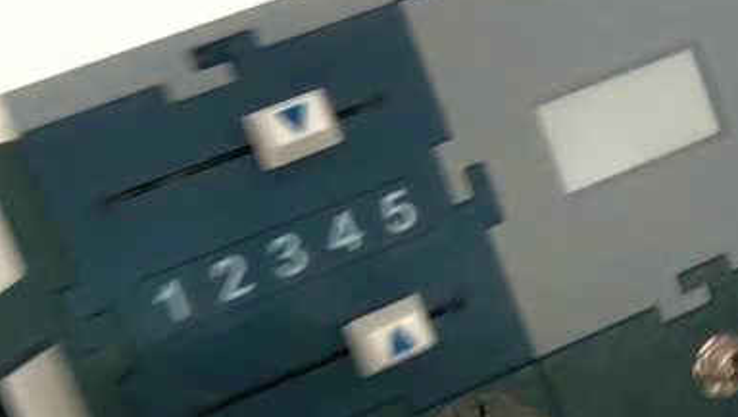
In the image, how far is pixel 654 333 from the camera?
221 millimetres

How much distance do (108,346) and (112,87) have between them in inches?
2.45

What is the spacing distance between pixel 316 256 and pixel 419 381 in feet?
0.14

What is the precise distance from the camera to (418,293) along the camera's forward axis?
21.3cm

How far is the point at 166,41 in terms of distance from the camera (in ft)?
0.69

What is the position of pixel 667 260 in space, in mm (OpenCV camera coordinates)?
(82, 14, 223)

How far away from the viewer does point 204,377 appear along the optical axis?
20.4 centimetres

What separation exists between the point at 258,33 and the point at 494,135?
6.5 centimetres

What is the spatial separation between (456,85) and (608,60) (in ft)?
0.14

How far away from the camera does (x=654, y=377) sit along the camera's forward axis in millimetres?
220

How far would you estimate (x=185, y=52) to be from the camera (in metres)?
0.21

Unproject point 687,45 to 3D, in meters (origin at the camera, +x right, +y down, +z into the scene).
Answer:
(0.088, -0.045, 0.228)

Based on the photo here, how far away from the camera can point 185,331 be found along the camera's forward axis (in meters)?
0.20

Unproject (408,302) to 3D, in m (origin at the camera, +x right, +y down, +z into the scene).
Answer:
(0.010, 0.023, 0.205)

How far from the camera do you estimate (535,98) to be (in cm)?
22.1

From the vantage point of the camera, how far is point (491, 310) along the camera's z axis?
21.5cm

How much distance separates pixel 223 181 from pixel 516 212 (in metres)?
0.07

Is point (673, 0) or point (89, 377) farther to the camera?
point (673, 0)

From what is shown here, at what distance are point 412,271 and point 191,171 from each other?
0.06 metres
